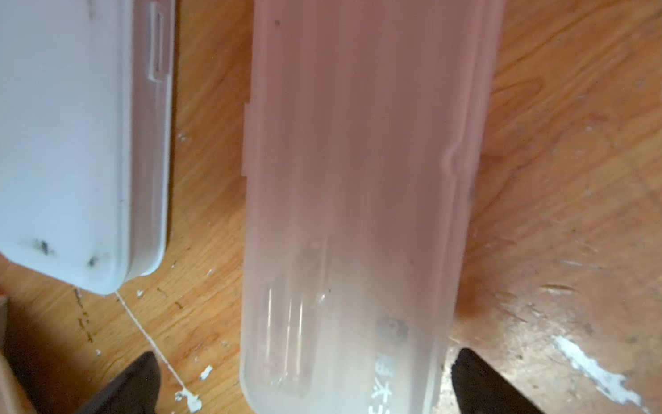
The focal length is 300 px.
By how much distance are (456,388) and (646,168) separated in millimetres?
84

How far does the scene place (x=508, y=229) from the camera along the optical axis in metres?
0.106

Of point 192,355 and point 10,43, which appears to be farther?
point 192,355

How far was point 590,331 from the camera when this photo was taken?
106mm

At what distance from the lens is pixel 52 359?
0.187 m

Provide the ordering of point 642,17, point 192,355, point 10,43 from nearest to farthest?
1. point 642,17
2. point 10,43
3. point 192,355

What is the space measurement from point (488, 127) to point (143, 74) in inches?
5.02

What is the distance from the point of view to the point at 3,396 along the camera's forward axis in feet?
0.506

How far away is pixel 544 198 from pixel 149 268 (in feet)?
0.535

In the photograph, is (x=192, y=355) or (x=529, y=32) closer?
(x=529, y=32)

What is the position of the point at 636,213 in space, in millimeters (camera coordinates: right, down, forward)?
(90, 2, 97)

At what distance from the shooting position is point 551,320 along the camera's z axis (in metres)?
0.108

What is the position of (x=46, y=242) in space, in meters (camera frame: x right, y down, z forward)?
(-0.128, 0.015, 0.125)

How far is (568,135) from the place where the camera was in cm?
9.7

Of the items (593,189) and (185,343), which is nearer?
(593,189)

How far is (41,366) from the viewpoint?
19.2cm

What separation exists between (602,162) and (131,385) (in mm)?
148

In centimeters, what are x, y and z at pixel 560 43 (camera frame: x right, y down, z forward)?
(6.8, -4.6, 9.3)

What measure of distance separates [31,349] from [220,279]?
0.172 meters

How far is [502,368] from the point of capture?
0.114 meters

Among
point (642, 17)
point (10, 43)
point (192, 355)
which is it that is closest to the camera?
point (642, 17)

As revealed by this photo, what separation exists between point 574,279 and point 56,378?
0.288 m

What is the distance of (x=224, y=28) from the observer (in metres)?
0.119
